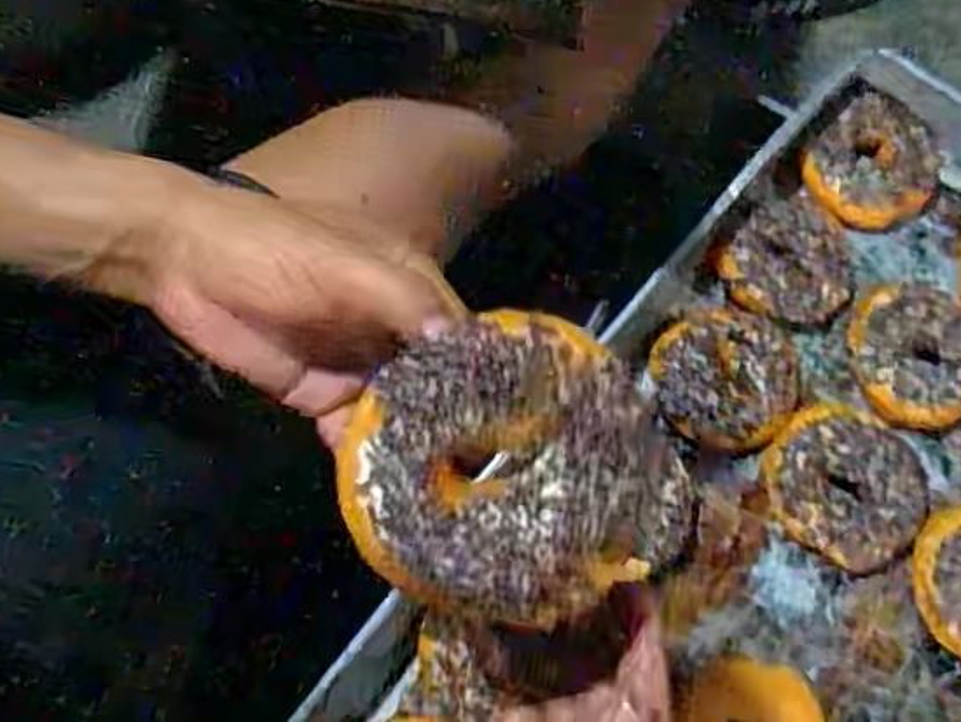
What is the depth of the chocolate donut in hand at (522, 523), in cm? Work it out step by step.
Opposite edges: (335, 476), (688, 476)
Real size ≈ 12.0 cm
Size in the image = 688 - 335 = 353 px
Focal length ≈ 990 px
Distance from the camera = focal length * real size / size in the image = 990 * 12.0 / 353 = 33.7 cm
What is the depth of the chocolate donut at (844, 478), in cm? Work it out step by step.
Opposite edges: (772, 440), (919, 531)
Real size ≈ 11.3 cm
Size in the image = sqrt((919 - 772)^2 + (531 - 440)^2) = 173 px
Distance from the camera = focal length * real size / size in the image = 990 * 11.3 / 173 = 64.7 cm
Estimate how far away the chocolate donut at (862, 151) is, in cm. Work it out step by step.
Opposite edges: (921, 118), (829, 213)
Real size ≈ 9.6 cm
Size in the image = sqrt((921 - 829)^2 + (213 - 118)^2) = 132 px
Distance from the camera = focal length * real size / size in the image = 990 * 9.6 / 132 = 72.0 cm
